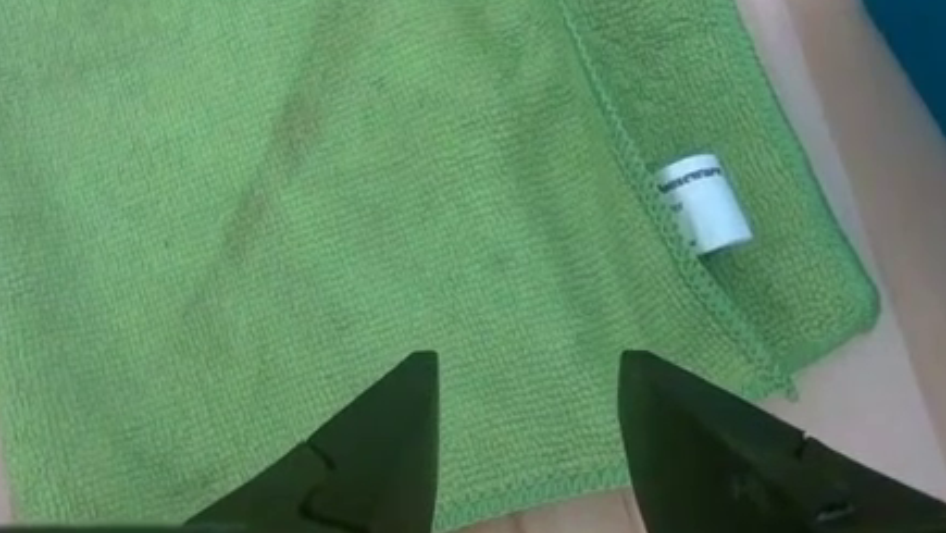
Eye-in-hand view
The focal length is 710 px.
Is the green towel @ [316, 85] to the right of the small white tag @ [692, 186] or to the left of it, in the image?
=> Left
The small white tag remains still. In the picture, must the green towel @ [316, 85] travel down or up to get to it?
=> Down
